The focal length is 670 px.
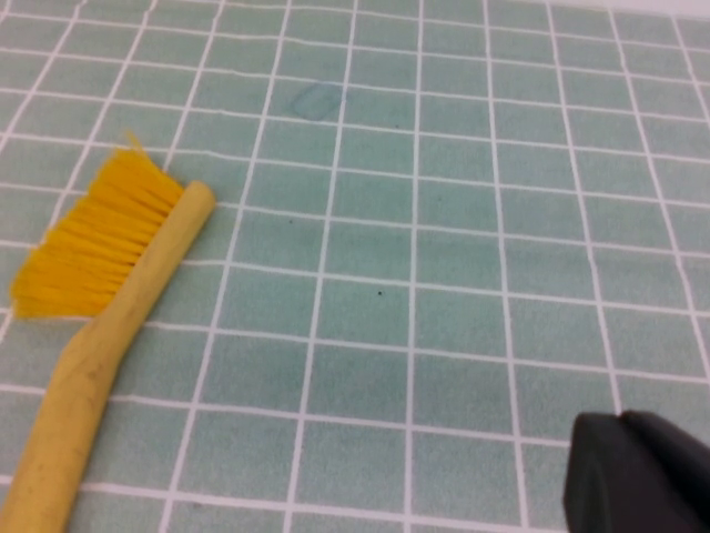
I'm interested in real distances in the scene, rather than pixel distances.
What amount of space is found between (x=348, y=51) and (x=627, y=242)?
228 millimetres

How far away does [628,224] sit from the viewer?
1.275 feet

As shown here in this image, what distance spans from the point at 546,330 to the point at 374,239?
0.102 m

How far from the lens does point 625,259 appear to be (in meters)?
0.373

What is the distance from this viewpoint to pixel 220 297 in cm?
33.8

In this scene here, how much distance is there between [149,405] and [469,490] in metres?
0.145

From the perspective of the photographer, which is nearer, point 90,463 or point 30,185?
point 90,463

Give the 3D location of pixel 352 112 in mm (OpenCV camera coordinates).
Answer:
(0, -108, 432)

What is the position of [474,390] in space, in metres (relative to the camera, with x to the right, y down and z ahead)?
(0.057, 0.051, 0.318)

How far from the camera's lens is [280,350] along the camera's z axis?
1.059 feet

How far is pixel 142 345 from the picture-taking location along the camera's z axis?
31.8cm

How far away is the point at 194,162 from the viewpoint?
0.394 metres

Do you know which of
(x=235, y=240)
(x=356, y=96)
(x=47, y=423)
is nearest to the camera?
(x=47, y=423)

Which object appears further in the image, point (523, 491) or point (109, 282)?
point (109, 282)

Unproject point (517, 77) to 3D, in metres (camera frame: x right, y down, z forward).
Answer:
(0.113, -0.140, 0.465)

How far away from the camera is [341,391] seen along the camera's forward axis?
312 mm

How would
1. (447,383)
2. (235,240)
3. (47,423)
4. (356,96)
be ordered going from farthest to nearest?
(356,96) → (235,240) → (447,383) → (47,423)

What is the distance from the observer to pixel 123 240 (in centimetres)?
33.9

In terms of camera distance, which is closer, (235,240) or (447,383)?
(447,383)

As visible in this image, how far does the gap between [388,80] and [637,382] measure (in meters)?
0.251

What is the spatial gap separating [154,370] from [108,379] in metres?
0.023

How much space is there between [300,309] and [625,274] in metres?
0.177

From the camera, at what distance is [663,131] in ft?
1.444
